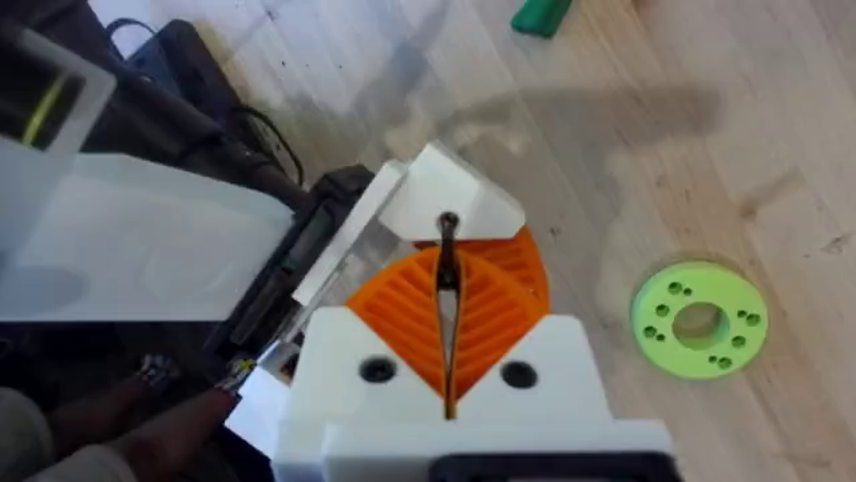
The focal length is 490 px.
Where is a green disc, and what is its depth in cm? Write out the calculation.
Location: (705, 350)
Edge pixels: (699, 261), (699, 378)
Size in the image = 378 - 261 = 117 px
Real size: about 9.0 cm
Depth = focal length * real size / size in the image = 490 * 9.0 / 117 = 37.7 cm
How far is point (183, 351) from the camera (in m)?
1.616
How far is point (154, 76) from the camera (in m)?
0.400
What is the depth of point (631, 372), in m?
0.394
